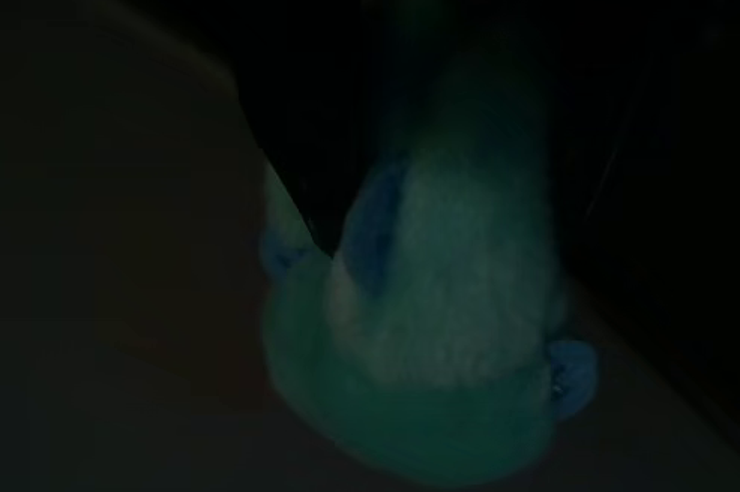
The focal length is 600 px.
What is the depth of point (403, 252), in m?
0.073
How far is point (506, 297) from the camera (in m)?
0.074
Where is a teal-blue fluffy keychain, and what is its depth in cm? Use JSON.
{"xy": [418, 347], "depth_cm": 7.9}
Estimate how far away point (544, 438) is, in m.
0.094
